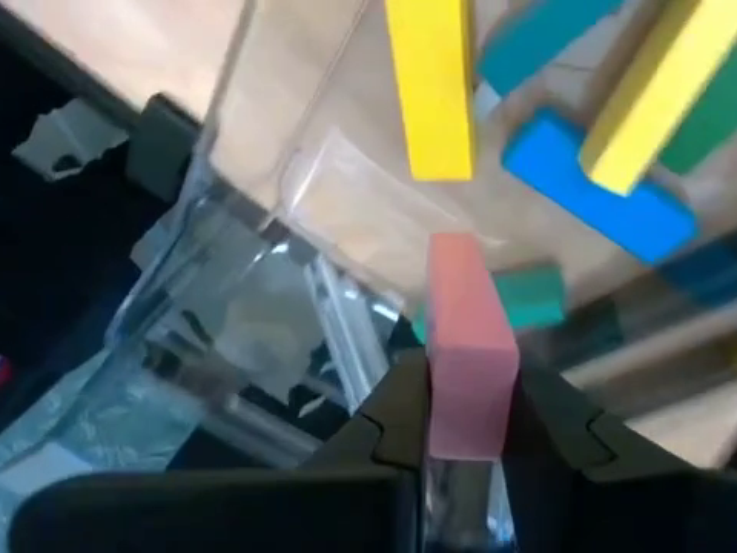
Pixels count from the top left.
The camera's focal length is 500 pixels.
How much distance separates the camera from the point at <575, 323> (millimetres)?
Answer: 242
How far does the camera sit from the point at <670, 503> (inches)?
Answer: 1.5
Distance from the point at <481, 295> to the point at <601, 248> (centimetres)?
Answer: 13.5
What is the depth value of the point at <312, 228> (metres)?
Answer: 0.262
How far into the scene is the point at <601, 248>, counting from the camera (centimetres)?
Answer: 21.4
